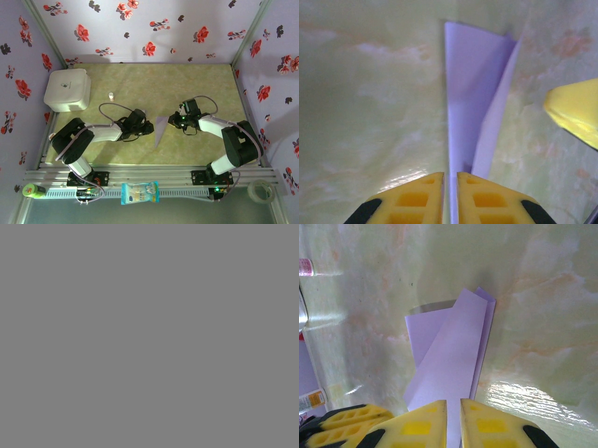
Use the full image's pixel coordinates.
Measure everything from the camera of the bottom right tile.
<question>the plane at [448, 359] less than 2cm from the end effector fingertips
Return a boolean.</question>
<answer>false</answer>
